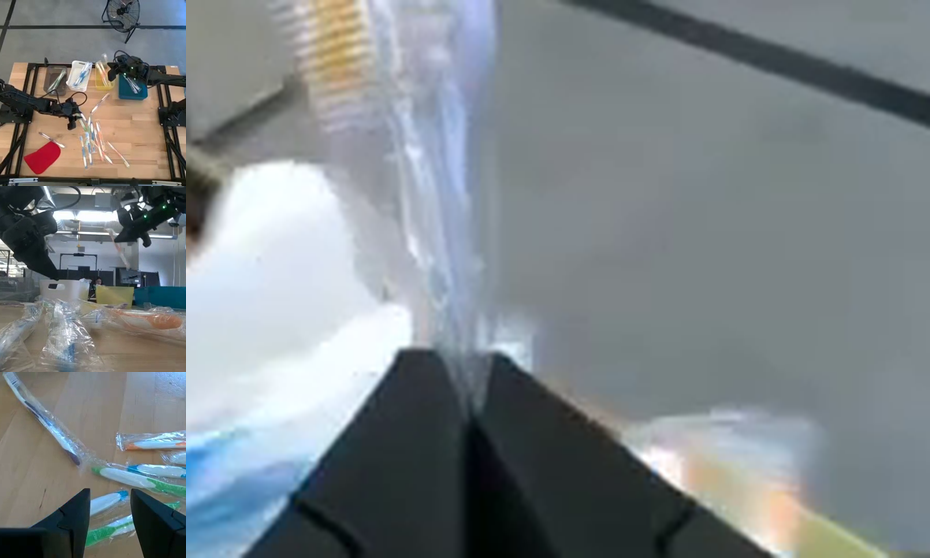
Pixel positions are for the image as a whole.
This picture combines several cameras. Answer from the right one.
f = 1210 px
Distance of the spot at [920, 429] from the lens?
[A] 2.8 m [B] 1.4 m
[B]
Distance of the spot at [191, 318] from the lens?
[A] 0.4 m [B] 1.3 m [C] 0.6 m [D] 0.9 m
[A]
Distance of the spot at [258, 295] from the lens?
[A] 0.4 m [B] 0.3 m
[A]
